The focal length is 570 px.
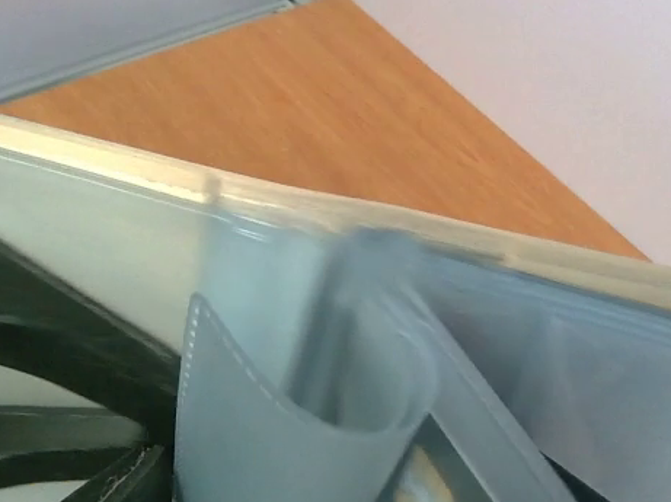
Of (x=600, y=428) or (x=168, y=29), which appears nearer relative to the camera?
(x=600, y=428)

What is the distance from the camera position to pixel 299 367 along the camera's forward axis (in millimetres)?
85

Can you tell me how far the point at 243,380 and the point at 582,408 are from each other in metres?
0.059

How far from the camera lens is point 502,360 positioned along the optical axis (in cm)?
9.1

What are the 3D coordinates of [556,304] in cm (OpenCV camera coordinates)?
(3.4, 0.8, 8.7)

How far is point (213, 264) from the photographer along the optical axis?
80mm

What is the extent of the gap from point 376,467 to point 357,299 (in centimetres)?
2.3

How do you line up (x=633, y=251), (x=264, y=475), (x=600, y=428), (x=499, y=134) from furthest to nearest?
(x=499, y=134) > (x=633, y=251) > (x=600, y=428) > (x=264, y=475)

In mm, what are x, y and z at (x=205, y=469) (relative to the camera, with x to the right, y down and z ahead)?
(-19, 32, 82)

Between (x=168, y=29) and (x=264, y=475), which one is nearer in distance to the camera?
(x=264, y=475)

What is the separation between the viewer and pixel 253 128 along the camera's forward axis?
607 millimetres

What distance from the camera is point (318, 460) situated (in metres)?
0.074

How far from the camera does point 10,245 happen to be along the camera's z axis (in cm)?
8.1

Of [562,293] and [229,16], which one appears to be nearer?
[562,293]

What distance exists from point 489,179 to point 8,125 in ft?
1.979

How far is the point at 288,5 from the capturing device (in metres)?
0.785

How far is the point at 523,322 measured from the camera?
0.288ft

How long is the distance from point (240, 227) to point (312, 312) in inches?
0.61

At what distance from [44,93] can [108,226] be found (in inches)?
22.91

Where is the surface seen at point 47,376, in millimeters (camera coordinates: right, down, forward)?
(-42, 18, 82)

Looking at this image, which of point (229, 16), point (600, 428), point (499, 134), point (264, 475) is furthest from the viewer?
point (229, 16)

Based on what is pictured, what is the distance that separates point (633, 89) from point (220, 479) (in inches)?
23.17

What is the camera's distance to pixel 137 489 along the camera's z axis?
78 millimetres
